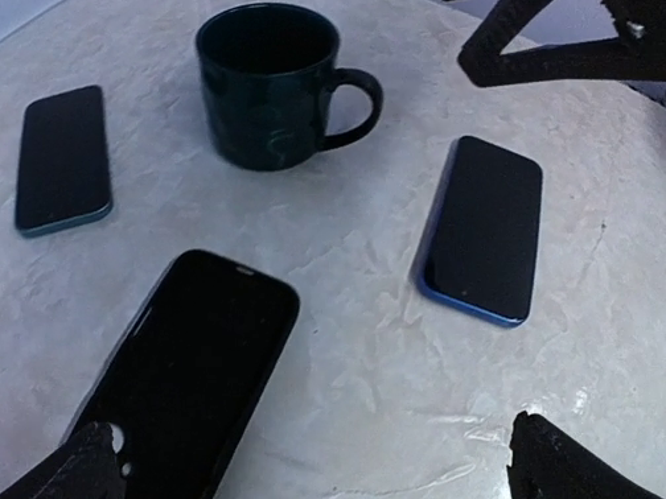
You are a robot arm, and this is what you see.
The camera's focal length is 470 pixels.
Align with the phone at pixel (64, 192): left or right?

left

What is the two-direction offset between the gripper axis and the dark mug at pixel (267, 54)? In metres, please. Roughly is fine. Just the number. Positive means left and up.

[0.03, 0.05]

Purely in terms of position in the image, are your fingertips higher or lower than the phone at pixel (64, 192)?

lower

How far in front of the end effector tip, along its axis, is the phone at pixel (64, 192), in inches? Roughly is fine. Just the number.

8

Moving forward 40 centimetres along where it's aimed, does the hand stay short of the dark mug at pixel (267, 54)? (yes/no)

no

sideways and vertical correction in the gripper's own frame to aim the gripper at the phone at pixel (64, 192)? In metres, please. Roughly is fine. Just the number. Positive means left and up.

[0.17, -0.02]

